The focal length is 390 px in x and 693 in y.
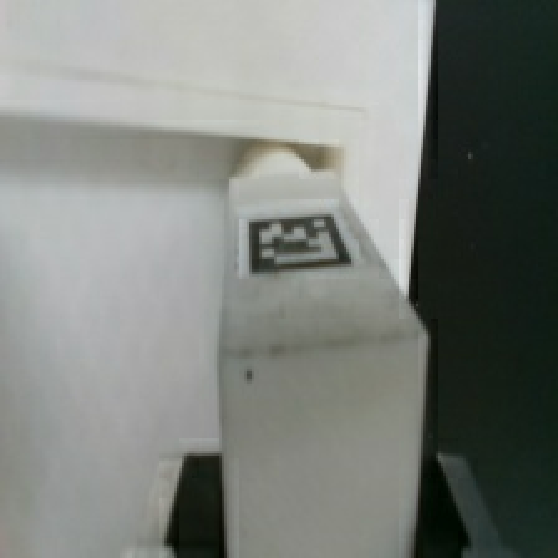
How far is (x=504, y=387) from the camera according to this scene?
19.2 cm

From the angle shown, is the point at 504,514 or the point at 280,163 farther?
the point at 504,514

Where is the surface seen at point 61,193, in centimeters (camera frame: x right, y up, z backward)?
(-7.8, 1.6, -13.9)

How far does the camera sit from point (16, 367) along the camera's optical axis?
14.7 cm

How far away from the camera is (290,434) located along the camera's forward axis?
63 millimetres

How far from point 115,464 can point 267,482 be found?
120 millimetres

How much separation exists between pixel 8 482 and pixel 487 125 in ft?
0.69

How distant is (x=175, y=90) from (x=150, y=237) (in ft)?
0.15

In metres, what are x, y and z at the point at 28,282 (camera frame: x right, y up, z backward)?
(-0.092, -0.002, -0.143)

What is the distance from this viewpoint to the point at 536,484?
0.21m

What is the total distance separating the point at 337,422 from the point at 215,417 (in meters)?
0.11

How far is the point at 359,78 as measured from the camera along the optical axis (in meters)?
0.12

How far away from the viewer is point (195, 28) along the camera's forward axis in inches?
4.38

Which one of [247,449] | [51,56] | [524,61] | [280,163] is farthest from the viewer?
[524,61]

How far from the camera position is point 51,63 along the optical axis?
0.11 metres

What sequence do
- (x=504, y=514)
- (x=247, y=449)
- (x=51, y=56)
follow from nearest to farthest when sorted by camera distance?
(x=247, y=449), (x=51, y=56), (x=504, y=514)

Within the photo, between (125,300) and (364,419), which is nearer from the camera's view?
(364,419)

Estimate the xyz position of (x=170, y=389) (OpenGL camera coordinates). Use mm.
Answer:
(-46, -26, -160)

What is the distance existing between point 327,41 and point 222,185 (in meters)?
0.05

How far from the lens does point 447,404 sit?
0.19 metres

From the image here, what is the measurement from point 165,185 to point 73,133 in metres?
0.03

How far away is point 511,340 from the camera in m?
0.19

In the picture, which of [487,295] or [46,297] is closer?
[46,297]
